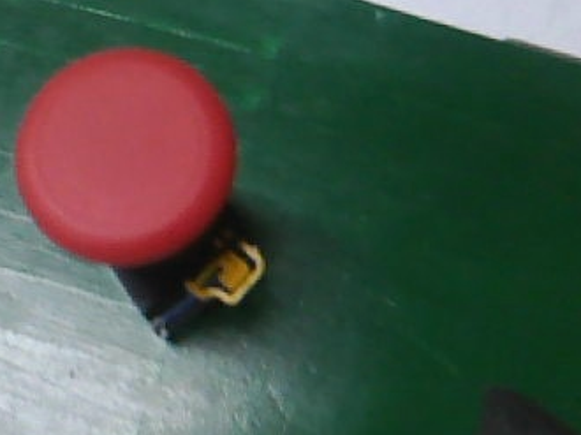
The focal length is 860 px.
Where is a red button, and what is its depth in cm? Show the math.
Location: (125, 162)
Edge pixels: (16, 158), (235, 158)
Span in the image = 235 − 16 = 219 px
Actual span ≈ 3.7 cm
Depth = focal length × actual span / span in the image = 860 × 3.7 / 219 = 14.5 cm
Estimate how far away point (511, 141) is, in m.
0.217
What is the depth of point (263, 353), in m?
0.209
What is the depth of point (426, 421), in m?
0.203
